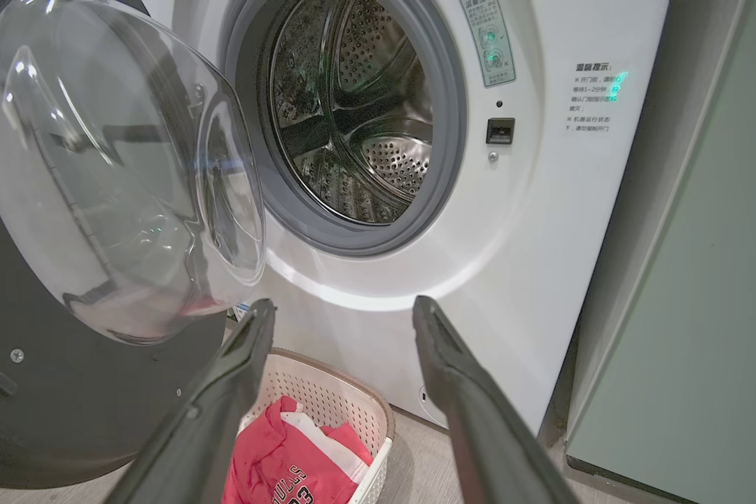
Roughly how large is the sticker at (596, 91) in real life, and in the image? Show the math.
Real size: about 5.1 cm
Opposite edges: (592, 135), (600, 62)
Apparent size = sqrt((600 - 592)^2 + (135 - 62)^2) = 73 px
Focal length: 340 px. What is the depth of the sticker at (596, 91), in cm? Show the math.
Depth = focal length * real size / apparent size = 340 * 5.1 / 73 = 23.8 cm
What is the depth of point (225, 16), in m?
0.402
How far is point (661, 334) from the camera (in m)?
0.304
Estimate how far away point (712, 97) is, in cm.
21.3
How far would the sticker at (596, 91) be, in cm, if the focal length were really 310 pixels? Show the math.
Depth = focal length * real size / apparent size = 310 * 5.1 / 73 = 21.7 cm
